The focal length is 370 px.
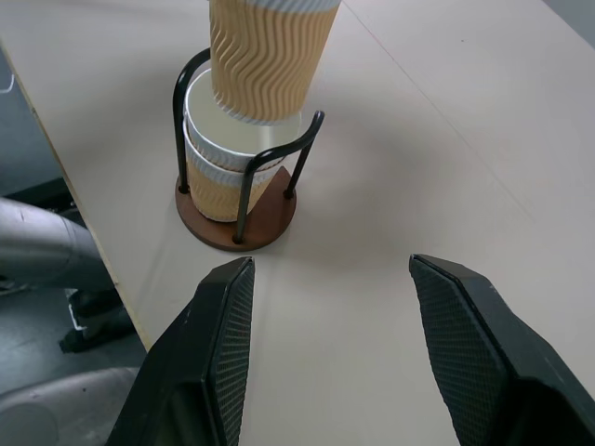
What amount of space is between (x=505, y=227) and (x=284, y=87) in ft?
1.091

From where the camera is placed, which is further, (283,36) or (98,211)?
(98,211)

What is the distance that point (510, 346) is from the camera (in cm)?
6.3

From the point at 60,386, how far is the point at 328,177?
347 millimetres

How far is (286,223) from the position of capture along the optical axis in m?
0.326

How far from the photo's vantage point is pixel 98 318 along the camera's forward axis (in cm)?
72.1

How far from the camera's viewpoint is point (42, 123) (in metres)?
0.320

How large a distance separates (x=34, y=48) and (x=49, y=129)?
0.099m

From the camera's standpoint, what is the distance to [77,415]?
1.174 ft

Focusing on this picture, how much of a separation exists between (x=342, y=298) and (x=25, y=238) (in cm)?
35.6

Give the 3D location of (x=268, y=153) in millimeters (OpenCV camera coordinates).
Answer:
(-13, -38, 203)

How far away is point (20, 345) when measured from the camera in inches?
35.29

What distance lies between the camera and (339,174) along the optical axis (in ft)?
1.214

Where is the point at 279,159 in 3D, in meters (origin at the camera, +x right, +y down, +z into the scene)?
(-0.008, -0.039, 0.225)

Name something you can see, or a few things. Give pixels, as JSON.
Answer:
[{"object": "wire cup holder", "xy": [239, 219]}]

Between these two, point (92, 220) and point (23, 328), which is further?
point (23, 328)

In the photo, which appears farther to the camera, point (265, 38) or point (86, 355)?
point (86, 355)

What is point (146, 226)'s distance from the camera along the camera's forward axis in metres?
0.300
